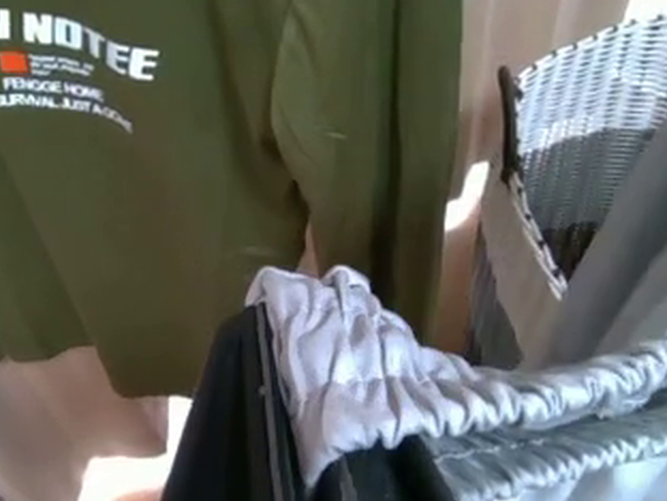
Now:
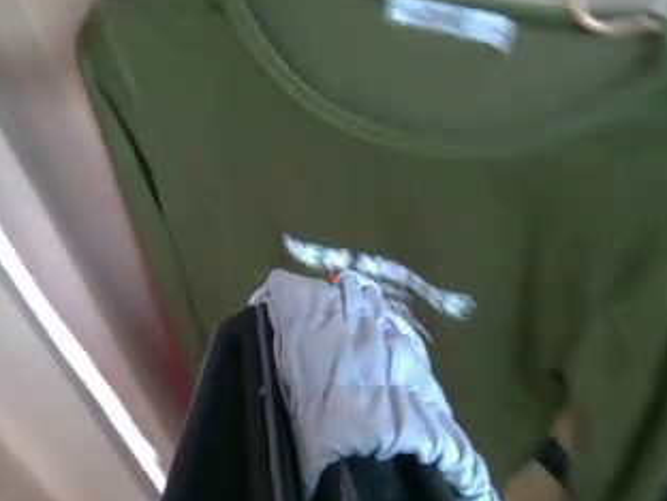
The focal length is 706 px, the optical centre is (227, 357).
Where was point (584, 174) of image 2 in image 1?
out of view
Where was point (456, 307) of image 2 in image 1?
[140, 65]
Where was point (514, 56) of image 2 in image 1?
out of view
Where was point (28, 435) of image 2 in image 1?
out of view
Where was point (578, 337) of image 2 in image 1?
[274, 67]
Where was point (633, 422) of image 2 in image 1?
[368, 197]
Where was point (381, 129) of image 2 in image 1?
out of view
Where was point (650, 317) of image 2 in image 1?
[343, 8]
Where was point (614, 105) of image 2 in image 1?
out of view
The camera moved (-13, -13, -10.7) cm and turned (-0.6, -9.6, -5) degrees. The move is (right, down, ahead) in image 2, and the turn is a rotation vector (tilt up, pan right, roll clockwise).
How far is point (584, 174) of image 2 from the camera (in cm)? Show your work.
Match in image 1: out of view, so can't triangulate
Estimated depth: about 36.8 cm
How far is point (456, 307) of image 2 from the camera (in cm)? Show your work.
Match in image 1: (140, 65)
Lens distortion: small
Corrected for the turn = (140, 65) rotated by (0.6, 9.6, 5) degrees = (285, 56)
Shift in y = 56 - 307 = -251 px
Pixels from centre = 56 - 357 = -301 px
Depth = (focal length * move down - pixels from centre * move ahead) / shift = (706 * (-13) - (-301) * (-10.7)) / (-251) = (-9178 - 3220.7) / (-251) = -12398.7 / (-251) = 49.4 cm
